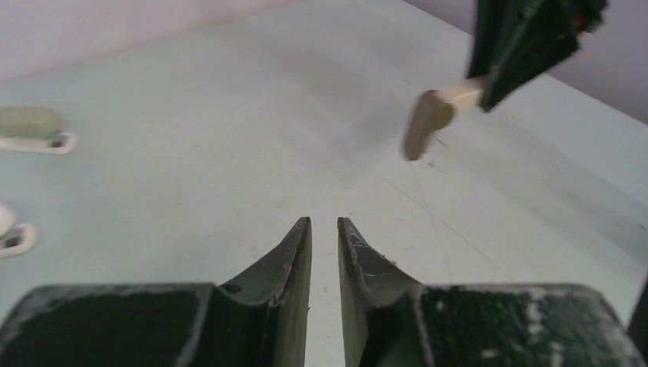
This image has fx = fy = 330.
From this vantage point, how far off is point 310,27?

24.5 inches.

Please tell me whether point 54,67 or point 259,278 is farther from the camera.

Point 54,67.

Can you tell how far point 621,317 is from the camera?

12.6 inches.

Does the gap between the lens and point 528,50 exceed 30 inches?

No.

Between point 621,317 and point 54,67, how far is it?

29.6 inches.

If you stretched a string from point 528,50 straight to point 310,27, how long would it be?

17.8 inches.

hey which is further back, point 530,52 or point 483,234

Point 483,234.

